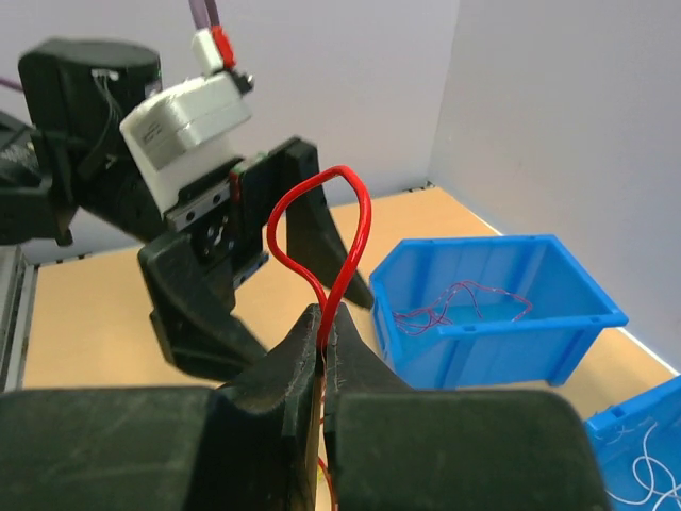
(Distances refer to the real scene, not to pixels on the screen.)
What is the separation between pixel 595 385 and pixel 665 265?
0.555 feet

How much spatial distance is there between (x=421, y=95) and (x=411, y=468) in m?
0.813

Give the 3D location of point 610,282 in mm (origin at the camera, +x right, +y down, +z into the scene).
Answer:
(366, 33, 570)

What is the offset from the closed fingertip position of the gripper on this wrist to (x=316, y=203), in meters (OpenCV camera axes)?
(-0.012, -0.055, 0.129)

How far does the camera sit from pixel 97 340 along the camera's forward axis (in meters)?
0.502

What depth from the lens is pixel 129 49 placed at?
0.243 metres

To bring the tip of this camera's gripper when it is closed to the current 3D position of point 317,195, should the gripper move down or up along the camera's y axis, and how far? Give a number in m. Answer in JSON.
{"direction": "up", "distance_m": 0.061}

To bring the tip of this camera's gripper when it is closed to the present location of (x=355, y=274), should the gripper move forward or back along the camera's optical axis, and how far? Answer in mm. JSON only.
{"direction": "forward", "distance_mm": 137}

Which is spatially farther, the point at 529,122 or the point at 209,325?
the point at 529,122

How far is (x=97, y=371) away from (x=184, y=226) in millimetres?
342

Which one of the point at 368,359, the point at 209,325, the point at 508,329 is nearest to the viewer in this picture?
the point at 368,359

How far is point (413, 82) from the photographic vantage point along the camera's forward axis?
74.5 centimetres

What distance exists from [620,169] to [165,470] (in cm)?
62.4

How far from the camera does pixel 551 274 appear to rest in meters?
0.521

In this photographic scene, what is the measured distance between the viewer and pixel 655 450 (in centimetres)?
42.3

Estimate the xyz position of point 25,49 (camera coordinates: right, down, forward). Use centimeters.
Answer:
(-37.5, -24.6, 49.1)

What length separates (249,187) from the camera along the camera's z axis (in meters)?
0.251

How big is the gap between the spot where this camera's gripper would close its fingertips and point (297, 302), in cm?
42.5

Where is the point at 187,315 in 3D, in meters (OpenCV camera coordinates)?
(-0.078, 0.029, 0.210)

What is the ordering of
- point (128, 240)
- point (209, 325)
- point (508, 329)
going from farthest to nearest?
point (128, 240)
point (508, 329)
point (209, 325)

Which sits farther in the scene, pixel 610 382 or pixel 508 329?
pixel 610 382

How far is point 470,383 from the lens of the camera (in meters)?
0.469

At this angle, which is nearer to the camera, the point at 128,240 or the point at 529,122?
the point at 529,122

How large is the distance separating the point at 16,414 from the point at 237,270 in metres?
0.265

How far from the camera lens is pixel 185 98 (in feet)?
0.590

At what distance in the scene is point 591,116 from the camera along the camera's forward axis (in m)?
0.539

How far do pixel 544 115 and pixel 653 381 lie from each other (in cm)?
37.8
